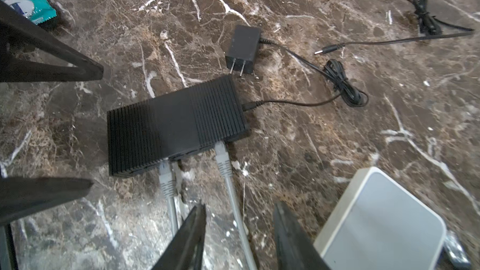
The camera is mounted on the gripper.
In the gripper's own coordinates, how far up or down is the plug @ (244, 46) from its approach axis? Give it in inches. 2.1 up
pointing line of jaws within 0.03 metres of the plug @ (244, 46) no
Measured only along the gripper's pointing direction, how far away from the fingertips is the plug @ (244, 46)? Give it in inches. 6.5
